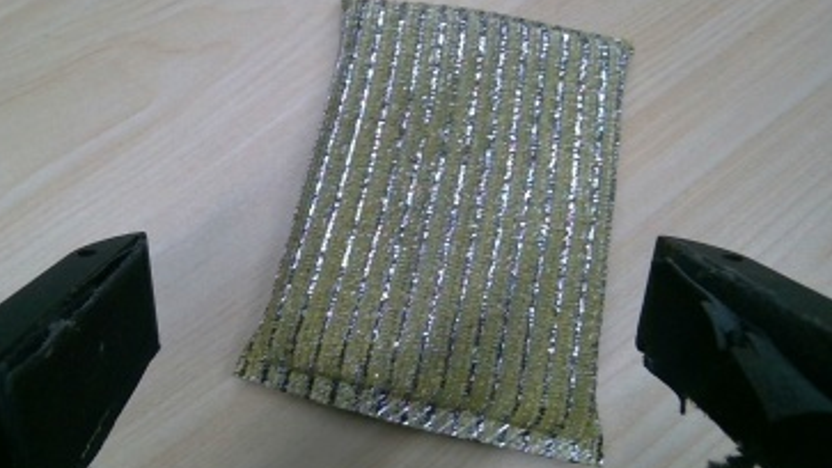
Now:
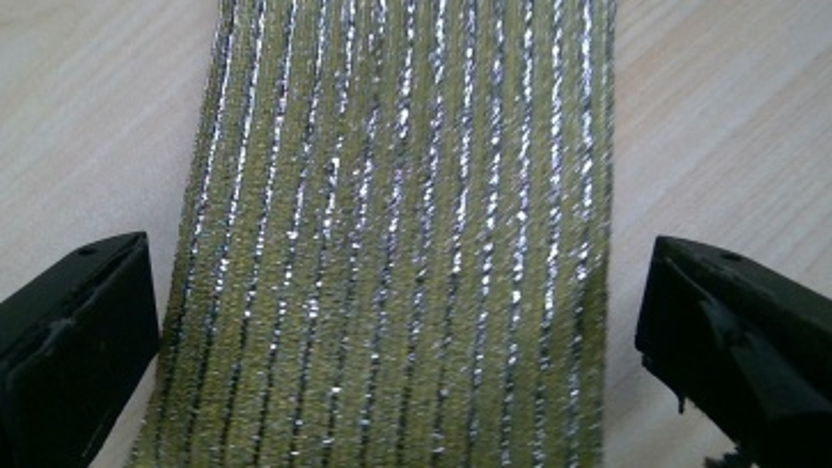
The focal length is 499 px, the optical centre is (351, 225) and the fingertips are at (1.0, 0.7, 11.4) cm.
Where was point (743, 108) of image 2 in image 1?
[724, 148]
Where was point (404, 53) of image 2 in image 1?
[472, 89]
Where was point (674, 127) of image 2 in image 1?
[670, 158]
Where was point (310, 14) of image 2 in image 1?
[408, 56]
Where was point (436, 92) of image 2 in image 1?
[493, 117]
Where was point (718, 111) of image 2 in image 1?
[704, 149]
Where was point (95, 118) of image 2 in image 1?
[240, 121]
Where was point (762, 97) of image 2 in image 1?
[737, 141]
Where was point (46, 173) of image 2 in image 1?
[202, 157]
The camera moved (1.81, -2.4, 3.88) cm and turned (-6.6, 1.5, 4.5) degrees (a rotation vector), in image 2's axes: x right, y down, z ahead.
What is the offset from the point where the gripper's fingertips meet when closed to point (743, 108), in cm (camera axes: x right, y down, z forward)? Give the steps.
In image 1: (724, 148)
Lens distortion: small
Without the rotation = (724, 148) rotated by (6.6, -1.5, -4.5) degrees = (705, 61)
Disparity in y = 61 - 108 = -47 px
Pixels from centre = 61 - 225 = -164 px
Depth = (focal length · move down - pixels from centre · move ahead) / disparity = (499 · (-2.4) - (-164) · 3.88) / (-47) = (-1197.6 - (-636.32)) / (-47) = -561.28 / (-47) = 11.9 cm
Right of the camera ≈ 9.5 cm
Down from the camera ≈ -2.8 cm
Offset = (right, down, depth) - fingertips = (9.5, -2.8, 11.9) - (1.0, 0.7, 11.4) = (8.5, -3.5, 0.5) cm
Is that point where the fingertips would close? no
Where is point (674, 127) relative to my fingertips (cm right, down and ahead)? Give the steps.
In image 1: (670, 158)
Lens distortion: small
Without the rotation = (670, 158) rotated by (6.6, -1.5, -4.5) degrees = (651, 75)
Disparity in y = 75 - 127 = -52 px
Pixels from centre = 75 - 225 = -150 px
Depth = (focal length · move down - pixels from centre · move ahead) / disparity = (499 · (-2.4) - (-150) · 3.88) / (-52) = (-1197.6 - (-582)) / (-52) = -615.6 / (-52) = 11.8 cm
Right of the camera = (x - centre x) · depth / focal length = (674 - 351) · 11.8 / 499 = 7.6 cm
Down from the camera = (y - centre y) · depth / focal length = (127 - 225) · 11.8 / 499 = -2.3 cm
Offset = (right, down, depth) - fingertips = (7.6, -2.3, 11.8) - (1.0, 0.7, 11.4) = (6.6, -3.0, 0.4) cm
Is that point where the fingertips would close? no
